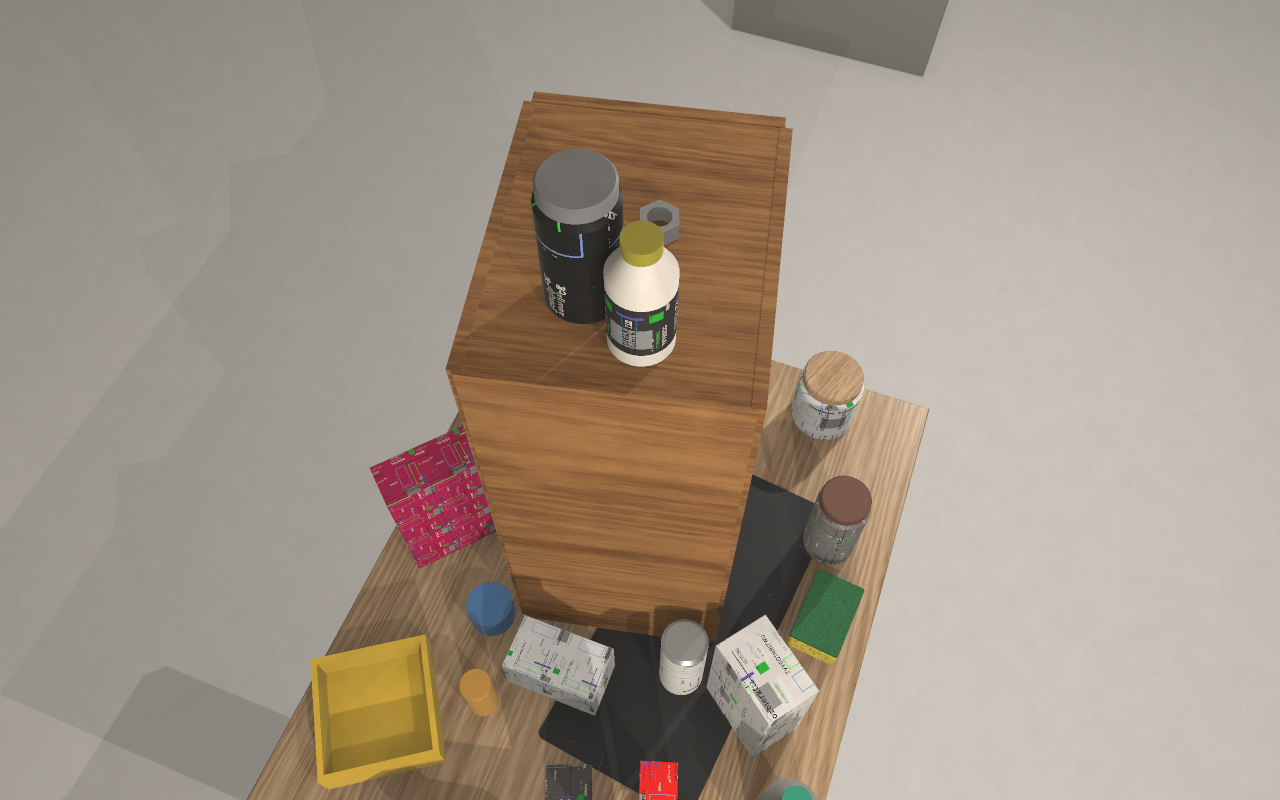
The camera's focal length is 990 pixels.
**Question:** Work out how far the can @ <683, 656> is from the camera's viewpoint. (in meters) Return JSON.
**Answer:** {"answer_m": 1.09}

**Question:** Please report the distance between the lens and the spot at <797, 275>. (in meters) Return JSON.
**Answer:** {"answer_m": 2.54}

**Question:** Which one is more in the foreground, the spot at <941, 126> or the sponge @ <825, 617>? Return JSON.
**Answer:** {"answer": "sponge @ <825, 617>"}

